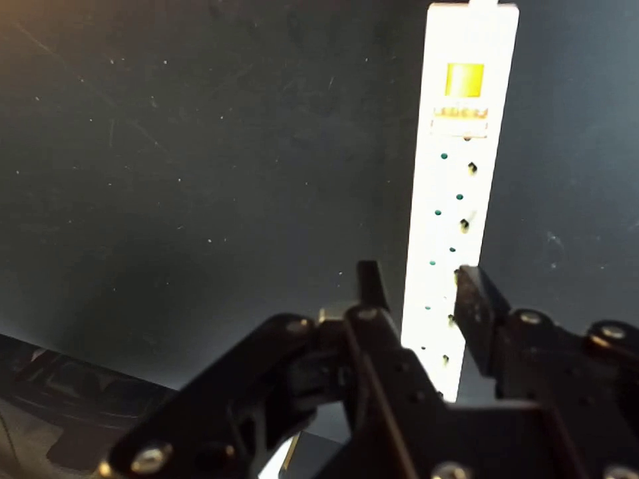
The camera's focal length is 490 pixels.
**Question:** How much depth separates the point at 373,324 from the point at 143,364 (inches)? Return JSON.
**Answer:** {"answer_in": 17.1}

**Question:** How far does the camera sit from the point at 427,459 (inches)? Return JSON.
**Answer:** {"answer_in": 2.8}

**Question:** How far is the point at 579,426 from me, looking through this camera (inches)? Return JSON.
**Answer:** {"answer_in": 3.1}

**Question:** Checking: how far is the point at 140,123 from my camera right now (inches)? Return JSON.
**Answer:** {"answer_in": 15.8}

**Question:** How far is the point at 226,332 from where the picture was taken (inches)? Return JSON.
**Answer:** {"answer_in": 19.6}

**Question:** How far does the point at 140,123 sit from the point at 579,426 (inches)? Return JSON.
**Answer:** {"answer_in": 15.5}

**Question:** The point at 485,458 is how far from the point at 226,332 (inches)? Return JSON.
**Answer:** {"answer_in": 17.3}

**Question:** what depth is the point at 485,458 at
Use inches. Return JSON.
**Answer:** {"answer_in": 3.1}

